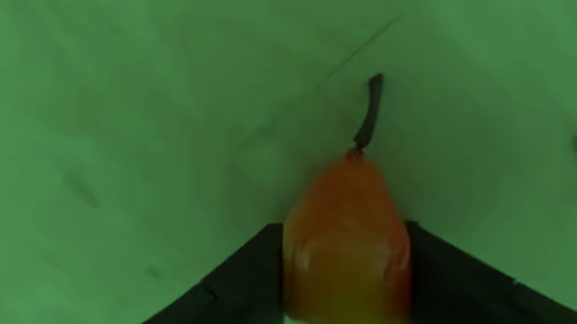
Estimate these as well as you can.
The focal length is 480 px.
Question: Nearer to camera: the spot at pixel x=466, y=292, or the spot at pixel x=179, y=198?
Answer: Looks like the spot at pixel x=466, y=292.

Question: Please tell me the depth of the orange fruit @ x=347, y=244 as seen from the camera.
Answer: Somewhere near 8.7 centimetres.

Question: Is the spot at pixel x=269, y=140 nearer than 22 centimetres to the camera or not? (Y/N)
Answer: Y.

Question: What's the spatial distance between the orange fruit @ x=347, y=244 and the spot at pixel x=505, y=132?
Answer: Straight line: 4.2 centimetres.

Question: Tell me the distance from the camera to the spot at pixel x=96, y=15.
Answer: The spot at pixel x=96, y=15 sits about 10.0 centimetres away.

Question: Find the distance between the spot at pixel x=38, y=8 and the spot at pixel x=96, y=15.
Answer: Best guess: 1.3 centimetres.

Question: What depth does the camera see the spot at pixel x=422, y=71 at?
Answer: Roughly 9.6 centimetres from the viewpoint.

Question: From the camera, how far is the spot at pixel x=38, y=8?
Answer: I'd say 10.1 centimetres.

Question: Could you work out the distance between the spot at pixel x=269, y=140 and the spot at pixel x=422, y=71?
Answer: approx 3.5 centimetres

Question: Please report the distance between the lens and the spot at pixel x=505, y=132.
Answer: The camera is 9.8 centimetres from the spot at pixel x=505, y=132.

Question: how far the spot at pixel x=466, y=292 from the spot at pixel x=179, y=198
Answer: 6.8 centimetres

